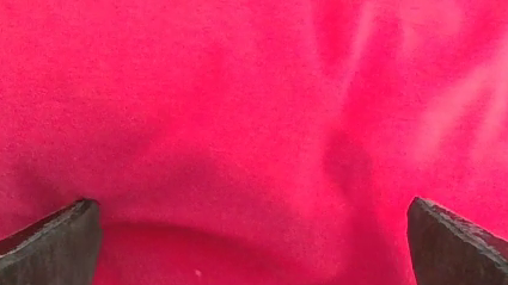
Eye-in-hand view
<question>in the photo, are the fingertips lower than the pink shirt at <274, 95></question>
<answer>yes</answer>
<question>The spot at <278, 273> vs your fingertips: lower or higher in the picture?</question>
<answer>lower</answer>
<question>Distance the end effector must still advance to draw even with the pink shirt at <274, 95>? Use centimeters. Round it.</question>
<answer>3 cm</answer>
